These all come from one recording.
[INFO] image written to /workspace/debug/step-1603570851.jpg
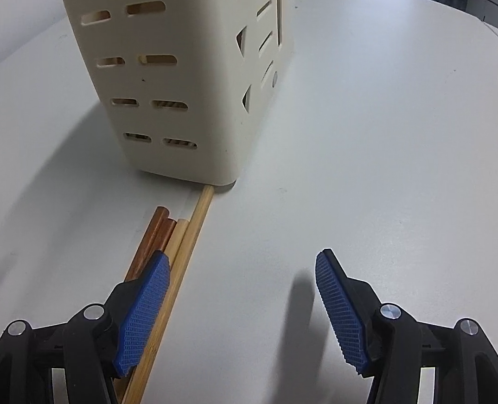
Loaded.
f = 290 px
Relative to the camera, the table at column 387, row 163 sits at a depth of 0.158 meters.
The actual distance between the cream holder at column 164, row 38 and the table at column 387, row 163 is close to 0.140 meters.
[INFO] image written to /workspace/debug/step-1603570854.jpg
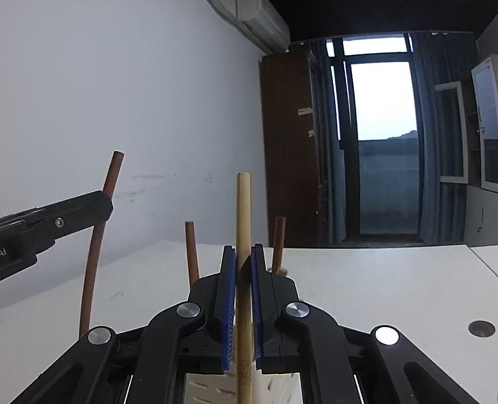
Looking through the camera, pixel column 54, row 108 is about 0.680 meters away.
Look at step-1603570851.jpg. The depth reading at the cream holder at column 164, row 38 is 0.084 meters.
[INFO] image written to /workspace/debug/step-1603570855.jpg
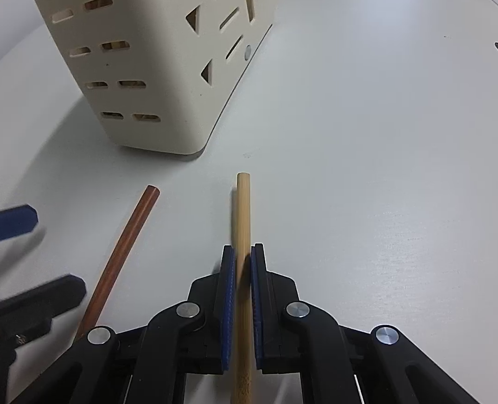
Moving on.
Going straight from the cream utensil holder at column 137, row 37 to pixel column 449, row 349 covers 0.185 meters.
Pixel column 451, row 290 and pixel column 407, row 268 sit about 0.026 meters from each other.
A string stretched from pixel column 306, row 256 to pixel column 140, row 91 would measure 0.107 meters.
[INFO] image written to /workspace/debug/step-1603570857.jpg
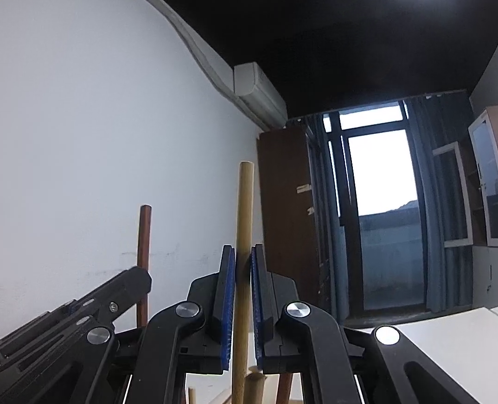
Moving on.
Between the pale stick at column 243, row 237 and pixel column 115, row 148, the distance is 0.982 meters.
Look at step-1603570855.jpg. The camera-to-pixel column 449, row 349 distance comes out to 0.090 meters.
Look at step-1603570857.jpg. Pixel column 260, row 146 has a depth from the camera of 2.307 meters.
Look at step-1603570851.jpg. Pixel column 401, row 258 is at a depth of 0.122 meters.
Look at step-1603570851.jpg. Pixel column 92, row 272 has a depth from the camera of 0.123 meters.
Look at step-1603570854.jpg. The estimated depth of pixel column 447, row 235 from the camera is 2.415 meters.
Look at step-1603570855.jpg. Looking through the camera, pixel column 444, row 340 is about 0.092 meters away.
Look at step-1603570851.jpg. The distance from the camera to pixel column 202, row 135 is 0.119 meters.
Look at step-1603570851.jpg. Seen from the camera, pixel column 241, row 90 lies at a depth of 0.123 meters.
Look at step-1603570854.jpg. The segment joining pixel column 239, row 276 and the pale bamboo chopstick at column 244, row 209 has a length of 0.035 meters.
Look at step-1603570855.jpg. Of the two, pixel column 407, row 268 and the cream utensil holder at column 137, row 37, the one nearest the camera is the cream utensil holder at column 137, row 37.
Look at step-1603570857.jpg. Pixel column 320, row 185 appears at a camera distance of 2.512 meters.
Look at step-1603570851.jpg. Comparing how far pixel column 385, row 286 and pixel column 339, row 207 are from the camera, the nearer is pixel column 385, row 286.
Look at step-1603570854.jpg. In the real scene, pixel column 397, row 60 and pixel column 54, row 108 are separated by 3.137 meters, point to point.
